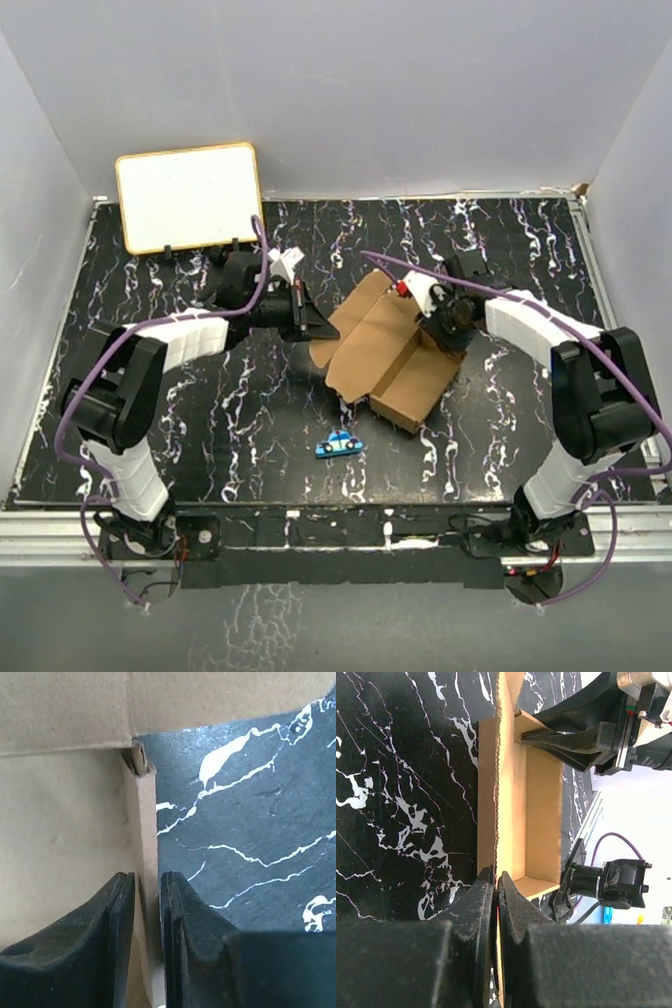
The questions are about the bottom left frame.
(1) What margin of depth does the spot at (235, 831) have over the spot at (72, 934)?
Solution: 9 cm
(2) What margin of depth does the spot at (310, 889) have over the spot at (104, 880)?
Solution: 3 cm
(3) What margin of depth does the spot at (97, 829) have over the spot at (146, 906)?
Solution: 3 cm
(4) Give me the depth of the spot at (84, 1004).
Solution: 7 cm
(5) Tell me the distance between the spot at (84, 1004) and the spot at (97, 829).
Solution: 9 cm
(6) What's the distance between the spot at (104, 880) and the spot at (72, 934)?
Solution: 8 cm
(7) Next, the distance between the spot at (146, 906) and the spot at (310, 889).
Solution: 11 cm
